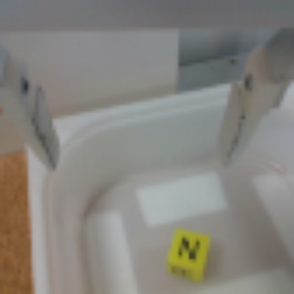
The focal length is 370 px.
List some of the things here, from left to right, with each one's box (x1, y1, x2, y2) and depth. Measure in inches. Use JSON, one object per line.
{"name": "white plastic bin", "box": [28, 88, 294, 294], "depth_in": 17.2}
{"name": "yellow letter cube", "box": [168, 228, 210, 280], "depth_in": 13.5}

